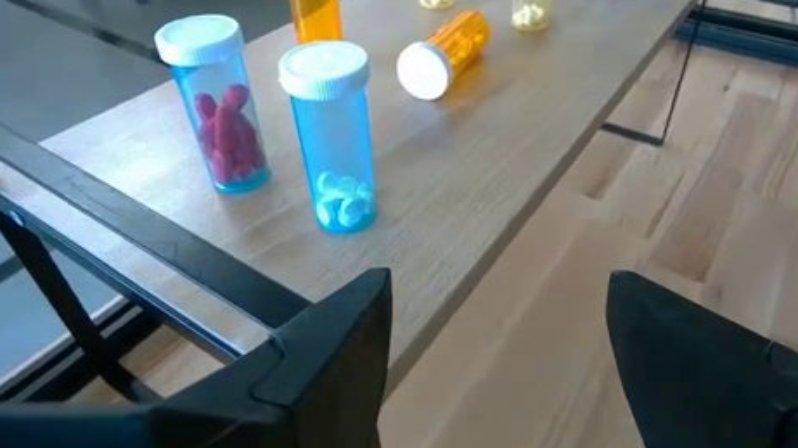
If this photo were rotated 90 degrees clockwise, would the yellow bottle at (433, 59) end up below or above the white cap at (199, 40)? Below.
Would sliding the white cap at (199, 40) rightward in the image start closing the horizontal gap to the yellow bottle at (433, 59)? Yes.
